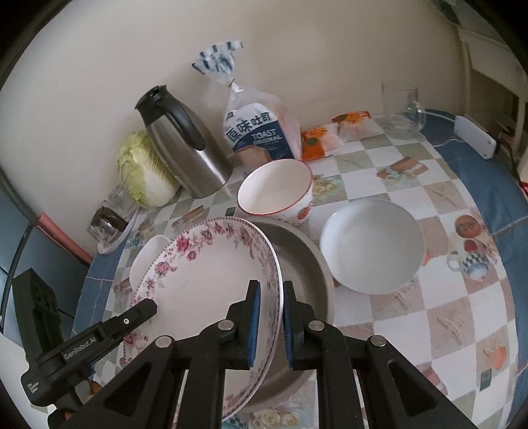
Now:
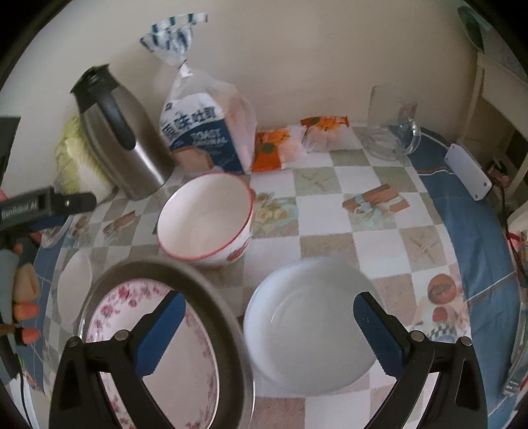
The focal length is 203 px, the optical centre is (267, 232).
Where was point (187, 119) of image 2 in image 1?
[247, 123]
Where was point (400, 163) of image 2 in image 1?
[416, 140]
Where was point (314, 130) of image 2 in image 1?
[345, 124]
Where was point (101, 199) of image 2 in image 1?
[165, 202]
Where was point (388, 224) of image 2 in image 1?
[413, 183]
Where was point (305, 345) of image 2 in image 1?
[367, 271]
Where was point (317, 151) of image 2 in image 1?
[350, 140]
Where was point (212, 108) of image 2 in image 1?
[267, 113]
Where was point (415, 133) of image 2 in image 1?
[419, 111]
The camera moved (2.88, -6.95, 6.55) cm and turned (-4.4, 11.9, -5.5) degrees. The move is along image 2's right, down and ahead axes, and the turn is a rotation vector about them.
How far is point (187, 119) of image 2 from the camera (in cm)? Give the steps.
Match in image 1: (247, 123)
Lens distortion: too large to triangulate
Depth by eye ≈ 22.9 cm
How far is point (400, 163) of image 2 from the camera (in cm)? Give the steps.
Match in image 1: (416, 140)
Lens distortion: too large to triangulate
Depth by eye ≈ 28.6 cm
